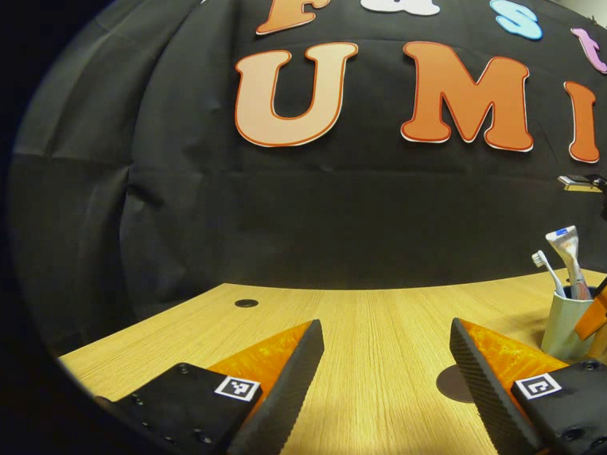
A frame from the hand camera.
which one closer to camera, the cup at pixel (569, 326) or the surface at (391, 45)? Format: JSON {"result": "cup at pixel (569, 326)"}
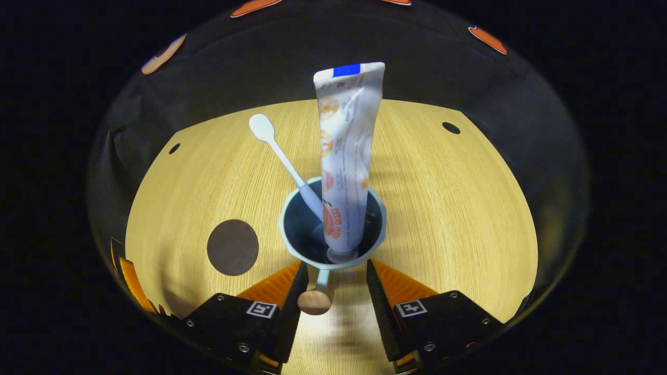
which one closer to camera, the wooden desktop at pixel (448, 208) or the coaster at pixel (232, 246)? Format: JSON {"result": "coaster"}
